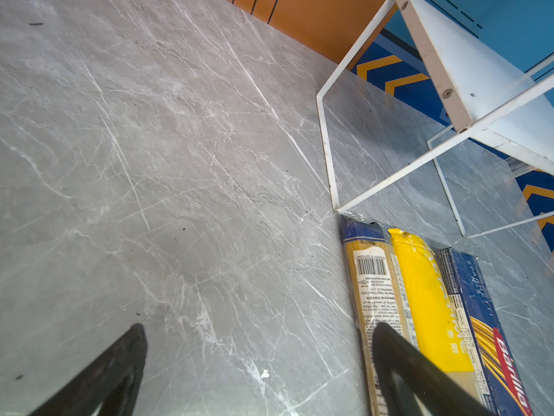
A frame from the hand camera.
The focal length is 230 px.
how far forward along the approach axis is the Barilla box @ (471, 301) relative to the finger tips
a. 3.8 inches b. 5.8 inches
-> b
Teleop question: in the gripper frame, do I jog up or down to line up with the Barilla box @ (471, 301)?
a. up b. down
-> b
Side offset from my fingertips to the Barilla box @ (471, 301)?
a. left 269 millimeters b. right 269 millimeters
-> b
